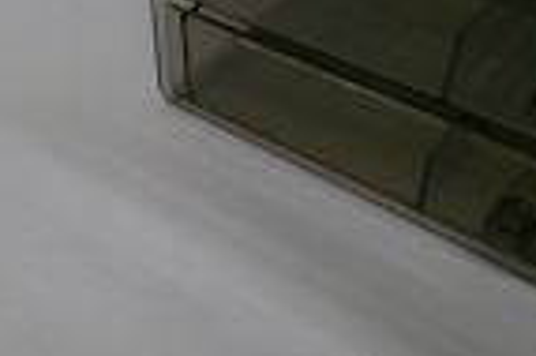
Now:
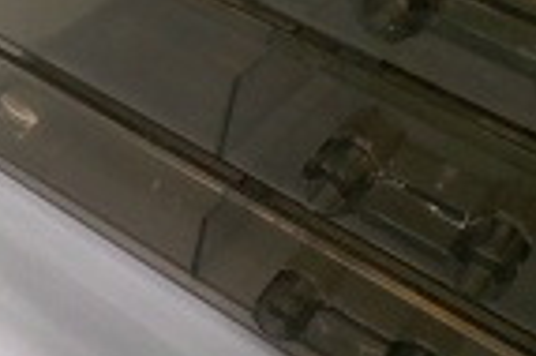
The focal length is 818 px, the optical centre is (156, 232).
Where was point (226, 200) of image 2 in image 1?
[449, 138]
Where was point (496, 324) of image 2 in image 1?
out of view
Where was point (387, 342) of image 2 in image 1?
out of view
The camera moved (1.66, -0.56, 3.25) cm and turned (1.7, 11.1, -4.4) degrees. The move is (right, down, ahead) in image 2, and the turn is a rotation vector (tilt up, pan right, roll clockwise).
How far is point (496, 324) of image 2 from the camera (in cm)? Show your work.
Same point in image 1: out of view, so can't triangulate
Depth by eye ≈ 13.3 cm
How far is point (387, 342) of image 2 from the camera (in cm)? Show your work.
Same point in image 1: out of view, so can't triangulate
Depth by eye ≈ 14.4 cm
